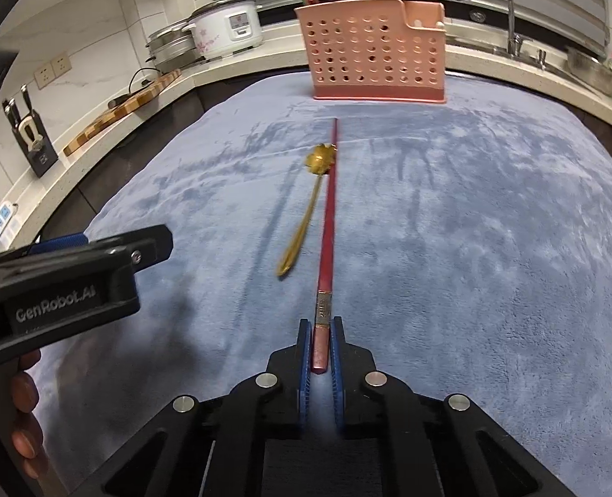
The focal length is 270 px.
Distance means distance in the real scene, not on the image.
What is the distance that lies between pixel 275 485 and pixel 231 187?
205 millimetres

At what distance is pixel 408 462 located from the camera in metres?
0.04

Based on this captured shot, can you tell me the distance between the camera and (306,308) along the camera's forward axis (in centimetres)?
13.0

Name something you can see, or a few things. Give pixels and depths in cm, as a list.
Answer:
- gold spoon [320,159]: 19.7 cm
- blue-grey cloth [494,230]: 13.4 cm
- pink perforated utensil holder [376,62]: 26.6 cm
- dark red chopstick [327,217]: 16.7 cm

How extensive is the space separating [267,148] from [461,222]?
0.19 meters

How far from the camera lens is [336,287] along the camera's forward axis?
0.13 m

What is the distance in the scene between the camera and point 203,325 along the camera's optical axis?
13.4cm

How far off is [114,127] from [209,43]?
50.8cm

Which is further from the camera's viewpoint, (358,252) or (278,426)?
(358,252)

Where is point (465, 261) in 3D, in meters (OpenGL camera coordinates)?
(0.085, -0.006, -0.125)

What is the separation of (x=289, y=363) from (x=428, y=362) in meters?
0.06

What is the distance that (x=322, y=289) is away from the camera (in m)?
0.13

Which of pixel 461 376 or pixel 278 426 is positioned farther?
pixel 461 376

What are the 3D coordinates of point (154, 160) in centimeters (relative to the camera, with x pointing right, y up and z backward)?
(-22.5, 13.1, -33.6)

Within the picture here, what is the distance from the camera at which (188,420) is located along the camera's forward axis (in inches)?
2.29

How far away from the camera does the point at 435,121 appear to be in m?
0.23

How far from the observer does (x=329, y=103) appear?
0.31 metres

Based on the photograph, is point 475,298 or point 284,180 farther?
point 284,180
